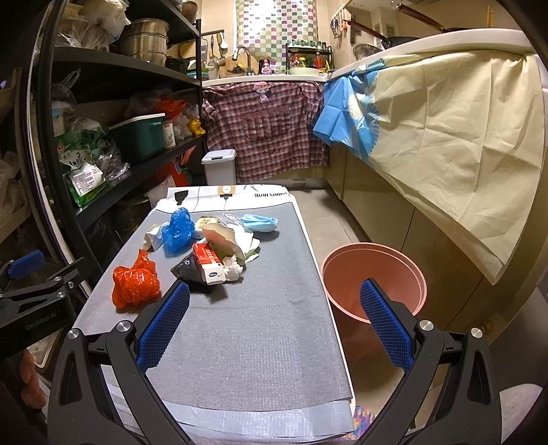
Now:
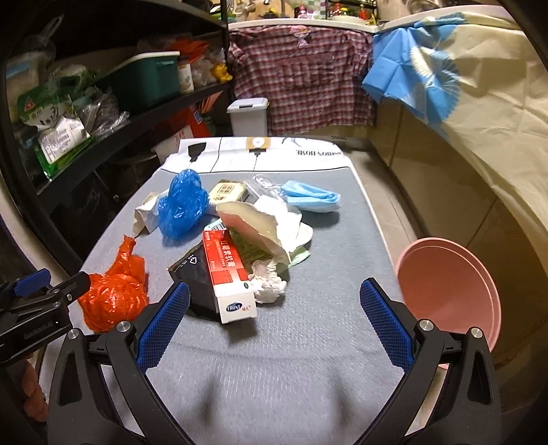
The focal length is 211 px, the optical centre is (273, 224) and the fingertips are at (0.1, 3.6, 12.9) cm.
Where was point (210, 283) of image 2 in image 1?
[199, 268]
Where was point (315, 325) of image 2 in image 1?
[261, 290]
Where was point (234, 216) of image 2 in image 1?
[212, 231]
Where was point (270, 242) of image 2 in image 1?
[232, 244]
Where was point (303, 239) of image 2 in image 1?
[254, 247]
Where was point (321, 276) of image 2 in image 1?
[265, 266]
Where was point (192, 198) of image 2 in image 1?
[185, 226]
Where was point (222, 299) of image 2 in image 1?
[206, 270]
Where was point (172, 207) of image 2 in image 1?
[172, 231]
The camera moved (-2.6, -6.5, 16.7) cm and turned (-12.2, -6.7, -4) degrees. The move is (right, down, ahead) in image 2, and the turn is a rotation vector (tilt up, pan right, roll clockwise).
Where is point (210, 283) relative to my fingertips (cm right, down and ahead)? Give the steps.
Match in image 1: (199, 268)
Lens distortion: small
Corrected for the turn = (199, 268) rotated by (12.2, 6.7, 4) degrees = (226, 218)
Disparity in y = 218 − 283 = -65 px
Pixels from centre = 218 − 224 = -6 px
Depth = (focal length × move down − pixels from centre × move ahead) ÷ disparity = (211 × (-6.5) − (-6) × 16.7) ÷ (-65) = (-1371.5 − (-100.2)) ÷ (-65) = -1271.3 ÷ (-65) = 19.6 cm
Right of the camera ≈ -6.2 cm
Down from the camera ≈ 5.8 cm
From the fingertips = (right, down, depth) − fingertips = (-6.2, 5.8, 19.6) − (0.1, 3.6, 12.9) = (-6.3, 2.2, 6.7) cm
Between the fingers? no
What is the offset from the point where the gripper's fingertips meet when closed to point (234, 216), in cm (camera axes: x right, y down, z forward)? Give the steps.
Match in image 1: (212, 231)
Lens distortion: small
Corrected for the turn = (212, 231) rotated by (12.2, 6.7, 4) degrees = (238, 183)
Disparity in y = 183 − 216 = -33 px
Pixels from centre = 183 − 224 = -41 px
Depth = (focal length × move down − pixels from centre × move ahead) ÷ disparity = (211 × (-6.5) − (-41) × 16.7) ÷ (-33) = (-1371.5 − (-684.7)) ÷ (-33) = -686.8 ÷ (-33) = 20.8 cm
Right of the camera = (x − centre x) × depth ÷ focal length = (234 − 273) × 20.8 ÷ 211 = -3.8 cm
Down from the camera = (y − centre y) × depth ÷ focal length = (216 − 224) × 20.8 ÷ 211 = -0.8 cm
From the fingertips = (right, down, depth) − fingertips = (-3.8, -0.8, 20.8) − (0.1, 3.6, 12.9) = (-3.9, -4.4, 7.9) cm
Between the fingers? no
